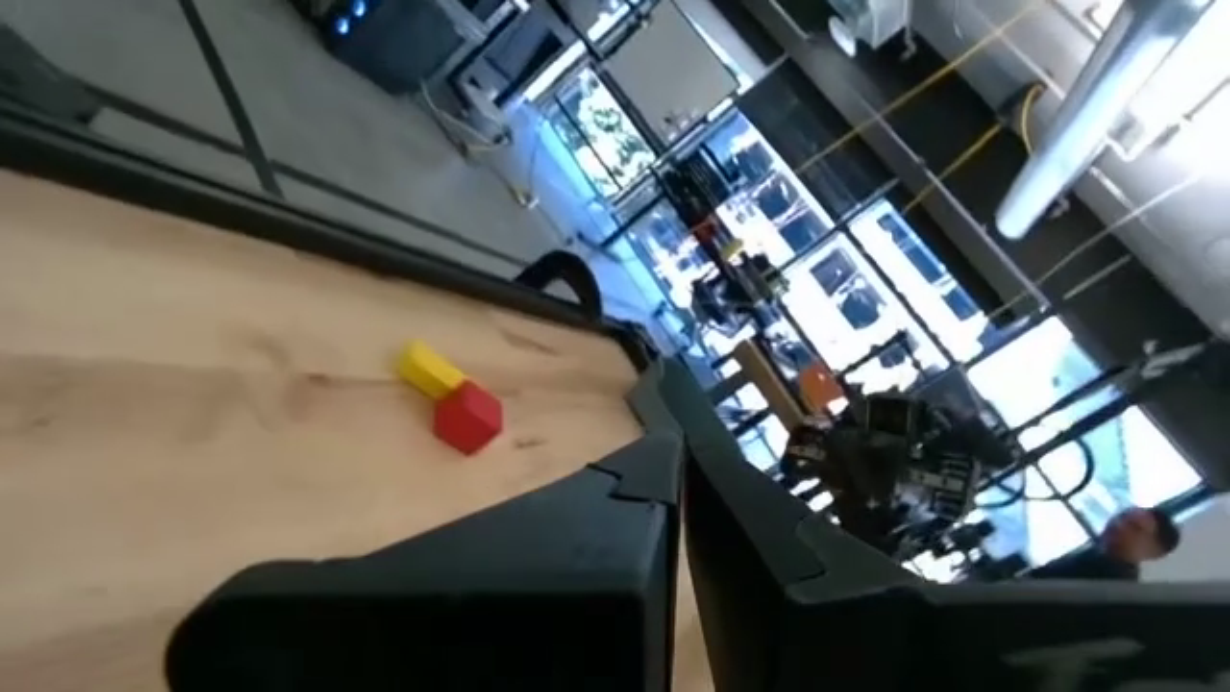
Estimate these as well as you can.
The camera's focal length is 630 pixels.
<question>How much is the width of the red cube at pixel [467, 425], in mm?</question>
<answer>About 41 mm.</answer>
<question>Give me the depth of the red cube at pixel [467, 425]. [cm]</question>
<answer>About 38.0 cm.</answer>
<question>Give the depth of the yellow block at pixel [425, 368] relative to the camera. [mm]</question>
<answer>About 388 mm.</answer>
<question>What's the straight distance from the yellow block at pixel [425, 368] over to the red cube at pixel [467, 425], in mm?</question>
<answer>About 46 mm.</answer>
